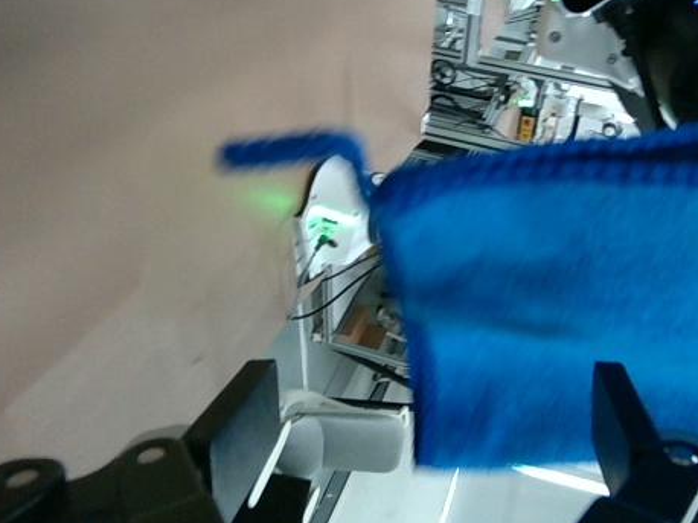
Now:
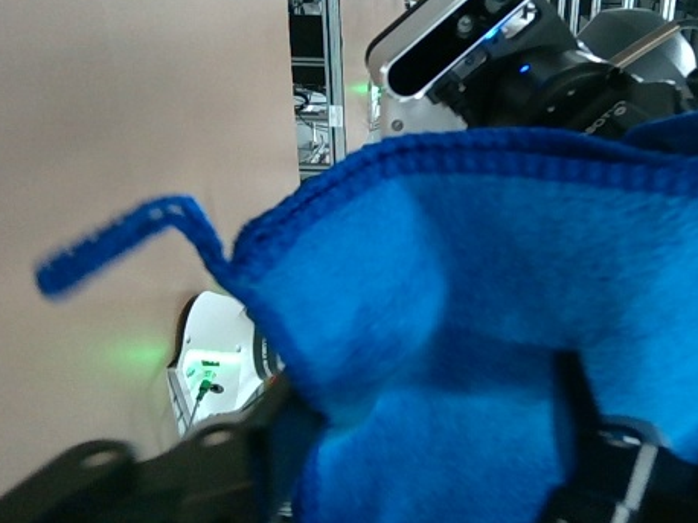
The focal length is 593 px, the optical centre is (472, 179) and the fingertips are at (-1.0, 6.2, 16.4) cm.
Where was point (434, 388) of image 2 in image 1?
[548, 335]
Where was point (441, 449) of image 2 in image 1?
[548, 375]
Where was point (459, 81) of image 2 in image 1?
[628, 3]
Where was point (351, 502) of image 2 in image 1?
[464, 401]
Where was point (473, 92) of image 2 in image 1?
[640, 17]
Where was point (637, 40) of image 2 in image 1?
out of view
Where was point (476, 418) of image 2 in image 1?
[589, 361]
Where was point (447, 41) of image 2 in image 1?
out of view
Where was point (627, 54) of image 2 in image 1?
out of view
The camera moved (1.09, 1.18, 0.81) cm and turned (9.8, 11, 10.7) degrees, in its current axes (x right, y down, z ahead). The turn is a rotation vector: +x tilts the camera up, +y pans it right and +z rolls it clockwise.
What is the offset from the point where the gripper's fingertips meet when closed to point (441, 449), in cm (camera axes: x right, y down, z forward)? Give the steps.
Same point in image 1: (548, 375)
Lens distortion: small
Without the rotation = (548, 375) rotated by (-9.8, -11, -10.7) degrees = (483, 483)
Disparity in x = 483 − 441 = 42 px
Pixels from centre = 483 − 472 = 11 px
Depth = (focal length × move right − pixels from centre × move ahead) / disparity = (593 × 1.09 − 11 × 0.81) / 42 = (646.37 − 8.91) / 42 = 637.46 / 42 = 15.2 cm
Right of the camera = (x − centre x) × depth / focal length = (441 − 472) × 15.2 / 593 = -0.8 cm
Down from the camera = (y − centre y) × depth / focal length = (449 − 179) × 15.2 / 593 = 6.9 cm
Offset = (right, down, depth) − fingertips = (-0.8, 6.9, 15.2) − (-1.0, 6.2, 16.4) = (0.2, 0.7, -1.2) cm
Between the fingers? yes
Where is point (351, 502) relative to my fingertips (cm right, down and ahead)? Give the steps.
Same point in image 1: (464, 401)
Lens distortion: small
Without the rotation = (464, 401) rotated by (-9.8, -11, -10.7) degrees = (399, 539)
Disparity in x = 399 − 351 = 48 px
Pixels from centre = 399 − 472 = -73 px
Depth = (focal length × move right − pixels from centre × move ahead) / disparity = (593 × 1.09 − (-73) × 0.81) / 48 = (646.37 − (-59.13)) / 48 = 705.5 / 48 = 14.7 cm
Right of the camera = (x − centre x) × depth / focal length = (351 − 472) × 14.7 / 593 = -3.0 cm
Down from the camera = (y − centre y) × depth / focal length = (502 − 179) × 14.7 / 593 = 8.0 cm
Offset = (right, down, depth) − fingertips = (-3.0, 8.0, 14.7) − (-1.0, 6.2, 16.4) = (-2.0, 1.8, -1.7) cm
Between the fingers? maybe
